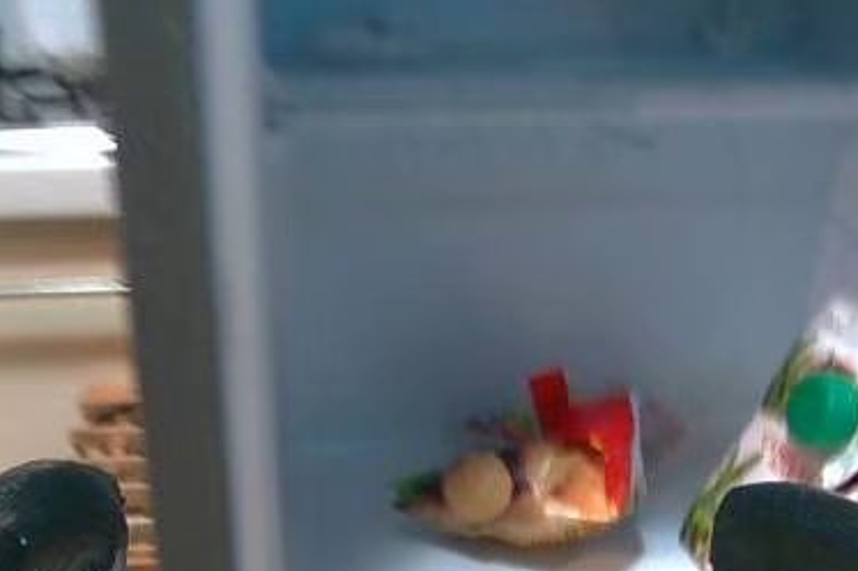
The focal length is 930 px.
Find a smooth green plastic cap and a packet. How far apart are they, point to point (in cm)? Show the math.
Smooth green plastic cap: at (824, 404), depth ≈ 33.5 cm
Packet: at (564, 473), depth ≈ 37.8 cm
Offset across the image ≈ 8.9 cm
Depth offset = 37.8 - 33.5 = 4.3 cm
Total distance = √(offset across the image² + depth offset²) = √(8.9² + 4.3²) = 9.9 cm
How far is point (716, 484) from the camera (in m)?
0.39
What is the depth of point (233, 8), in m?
0.21
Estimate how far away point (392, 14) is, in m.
0.53
